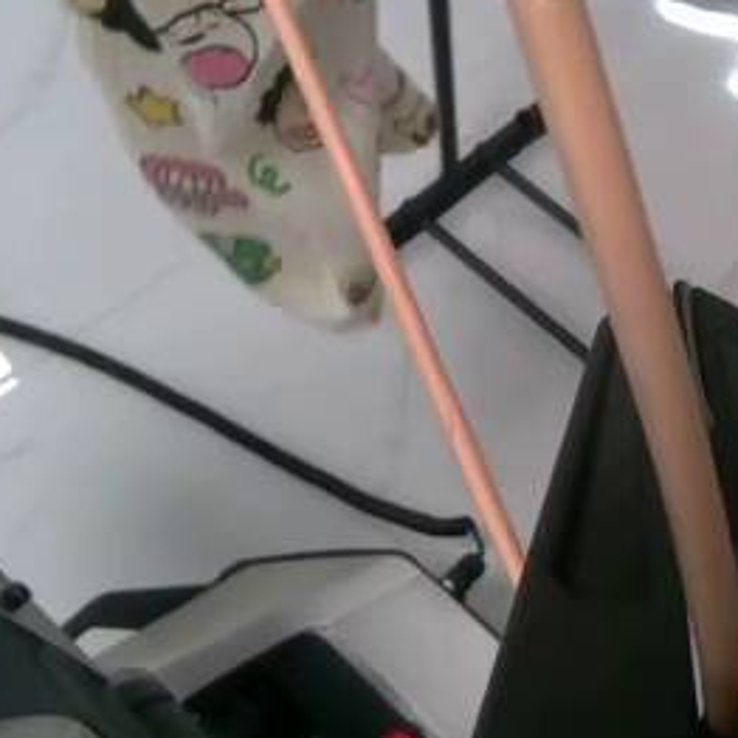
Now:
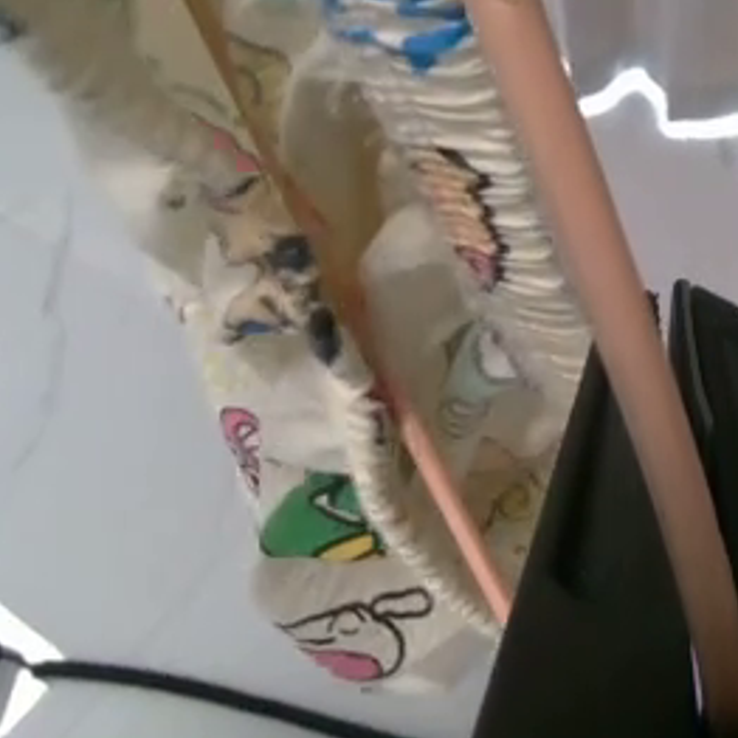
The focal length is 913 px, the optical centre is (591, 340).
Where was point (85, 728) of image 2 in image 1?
[20, 385]
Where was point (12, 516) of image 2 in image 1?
out of view
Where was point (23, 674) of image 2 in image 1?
out of view
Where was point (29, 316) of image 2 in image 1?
out of view
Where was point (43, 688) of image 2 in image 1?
out of view
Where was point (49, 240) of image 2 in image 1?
out of view
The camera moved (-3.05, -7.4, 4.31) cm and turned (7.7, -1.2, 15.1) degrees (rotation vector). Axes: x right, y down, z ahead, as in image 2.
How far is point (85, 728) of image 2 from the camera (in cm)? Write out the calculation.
Match in image 1: (20, 385)
Lens distortion: too large to triangulate
Depth ≈ 106.5 cm
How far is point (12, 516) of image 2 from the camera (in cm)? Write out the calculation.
Match in image 1: out of view, so can't triangulate
Depth ≈ 121.4 cm
